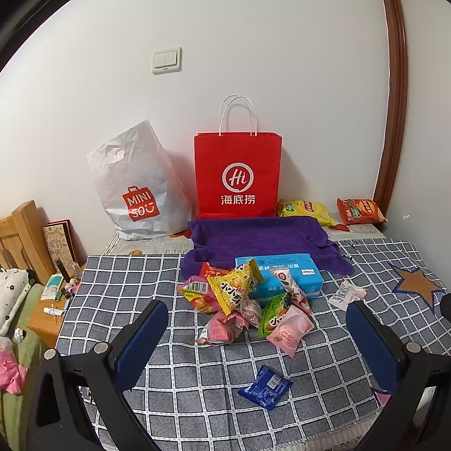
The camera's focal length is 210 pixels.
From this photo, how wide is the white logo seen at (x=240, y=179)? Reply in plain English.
Best guess: 8.4 cm.
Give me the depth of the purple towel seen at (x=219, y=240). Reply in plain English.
It's roughly 56.2 cm from the lens.
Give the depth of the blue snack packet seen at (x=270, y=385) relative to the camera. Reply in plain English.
The camera is 24.2 cm from the blue snack packet seen at (x=270, y=385).
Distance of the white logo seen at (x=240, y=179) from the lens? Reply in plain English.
It's roughly 56.0 cm from the lens.
